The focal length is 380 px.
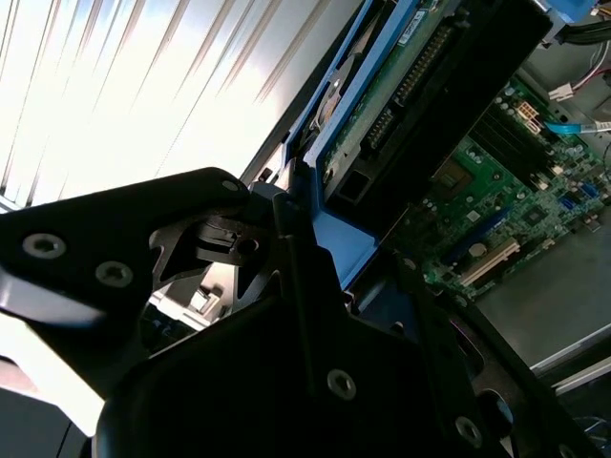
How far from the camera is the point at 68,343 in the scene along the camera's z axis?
6.7 cm

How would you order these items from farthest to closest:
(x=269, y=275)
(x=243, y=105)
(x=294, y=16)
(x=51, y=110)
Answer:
(x=51, y=110) → (x=243, y=105) → (x=294, y=16) → (x=269, y=275)

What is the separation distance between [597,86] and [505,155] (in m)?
0.101

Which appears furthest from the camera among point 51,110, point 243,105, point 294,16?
point 51,110

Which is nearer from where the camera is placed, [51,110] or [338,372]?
[338,372]

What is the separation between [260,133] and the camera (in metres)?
0.453

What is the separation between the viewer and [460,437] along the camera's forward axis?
0.071 m

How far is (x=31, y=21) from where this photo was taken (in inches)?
16.54

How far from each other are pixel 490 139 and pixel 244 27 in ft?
0.940

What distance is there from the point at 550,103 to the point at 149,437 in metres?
0.457

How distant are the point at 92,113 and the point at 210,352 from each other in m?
0.499

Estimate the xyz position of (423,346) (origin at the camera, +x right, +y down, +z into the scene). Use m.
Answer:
(0.028, 0.028, 0.088)

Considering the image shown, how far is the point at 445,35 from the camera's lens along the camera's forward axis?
0.113 m

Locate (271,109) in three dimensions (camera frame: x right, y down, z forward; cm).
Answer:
(-3.8, -13.6, 43.6)

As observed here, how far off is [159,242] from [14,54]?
51.0 centimetres

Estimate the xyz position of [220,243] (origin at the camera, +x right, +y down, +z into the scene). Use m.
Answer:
(-0.026, 0.005, 0.116)

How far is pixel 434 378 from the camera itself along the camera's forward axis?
0.080 meters

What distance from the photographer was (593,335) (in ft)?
1.096

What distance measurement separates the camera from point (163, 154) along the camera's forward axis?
0.484 metres

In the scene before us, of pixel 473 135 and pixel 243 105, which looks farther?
pixel 243 105

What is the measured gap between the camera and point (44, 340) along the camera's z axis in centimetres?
6.6

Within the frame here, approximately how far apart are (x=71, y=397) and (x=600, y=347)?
41.4 cm
